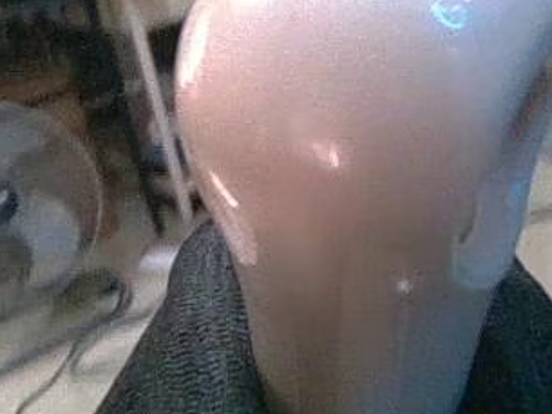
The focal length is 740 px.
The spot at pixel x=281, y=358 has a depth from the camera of 5.9cm.
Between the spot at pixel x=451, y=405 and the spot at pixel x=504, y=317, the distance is 1.2cm.
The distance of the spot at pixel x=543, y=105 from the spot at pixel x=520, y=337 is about 2.2cm.
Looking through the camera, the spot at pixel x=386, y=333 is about 5.6cm away.
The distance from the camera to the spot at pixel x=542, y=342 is 6.8cm.
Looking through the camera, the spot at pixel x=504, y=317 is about 7.0cm away.
